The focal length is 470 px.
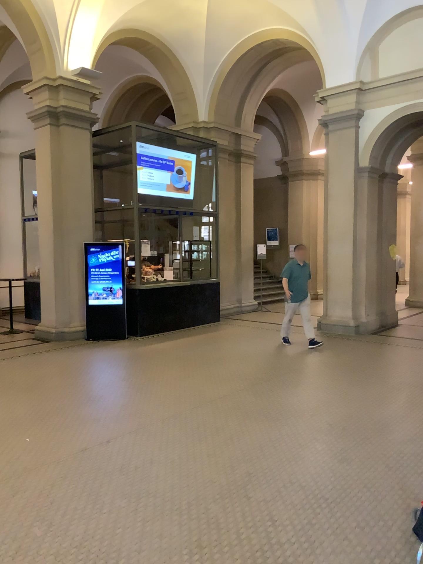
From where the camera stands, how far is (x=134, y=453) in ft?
12.2

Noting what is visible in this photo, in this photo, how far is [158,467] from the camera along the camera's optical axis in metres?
3.49

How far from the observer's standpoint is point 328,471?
342cm

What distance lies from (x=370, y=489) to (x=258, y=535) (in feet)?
3.10

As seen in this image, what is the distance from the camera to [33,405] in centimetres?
486

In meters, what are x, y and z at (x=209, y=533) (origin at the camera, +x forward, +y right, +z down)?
(2.69, -0.01, 1.48)

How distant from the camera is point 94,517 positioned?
9.35 ft

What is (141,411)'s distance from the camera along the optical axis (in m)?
4.65

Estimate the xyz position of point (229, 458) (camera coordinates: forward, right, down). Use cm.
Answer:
(363, 14, 141)

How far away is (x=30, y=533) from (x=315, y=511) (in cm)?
170

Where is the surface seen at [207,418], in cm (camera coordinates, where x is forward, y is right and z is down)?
(447, -3, 136)

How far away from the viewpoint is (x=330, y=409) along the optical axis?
4.69 metres

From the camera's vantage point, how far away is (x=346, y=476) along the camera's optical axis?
3350 mm

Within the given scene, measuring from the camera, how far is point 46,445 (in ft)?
12.8
